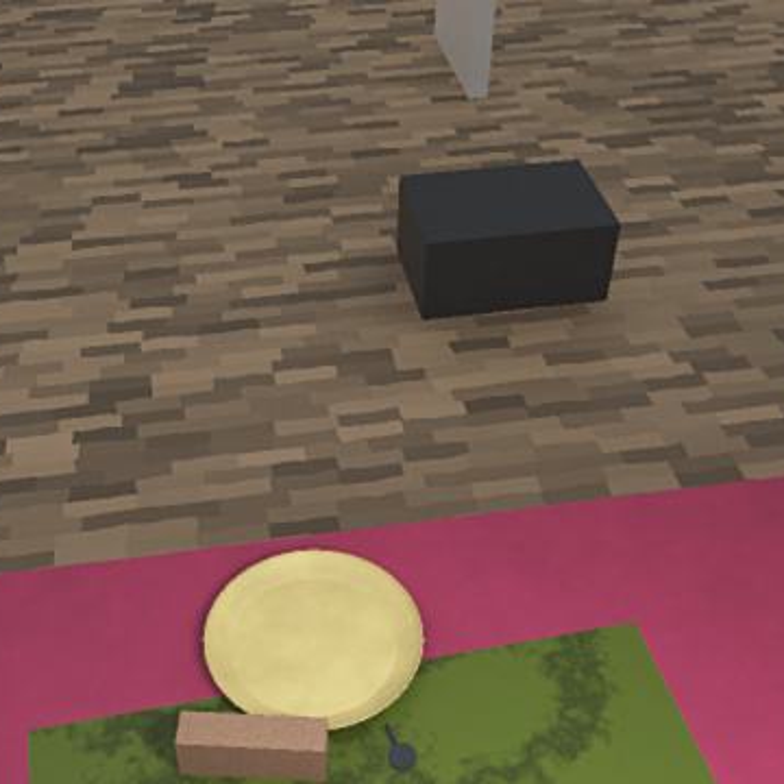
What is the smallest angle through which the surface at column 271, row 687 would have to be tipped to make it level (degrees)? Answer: 0
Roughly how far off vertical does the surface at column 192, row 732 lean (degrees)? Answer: 88
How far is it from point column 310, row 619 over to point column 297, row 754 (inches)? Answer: 7.8
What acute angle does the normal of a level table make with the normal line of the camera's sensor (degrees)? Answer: 49
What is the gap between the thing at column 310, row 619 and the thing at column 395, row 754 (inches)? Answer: 0.6
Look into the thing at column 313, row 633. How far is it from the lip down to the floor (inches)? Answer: 0.7
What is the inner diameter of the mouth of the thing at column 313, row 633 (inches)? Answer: 9.1
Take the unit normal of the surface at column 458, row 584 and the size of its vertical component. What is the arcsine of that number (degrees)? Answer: 90
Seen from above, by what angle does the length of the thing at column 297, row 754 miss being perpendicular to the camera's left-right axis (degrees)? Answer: 89
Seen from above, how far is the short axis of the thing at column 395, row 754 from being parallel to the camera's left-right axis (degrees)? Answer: 45
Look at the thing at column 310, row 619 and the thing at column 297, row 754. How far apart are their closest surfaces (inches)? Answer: 0.3
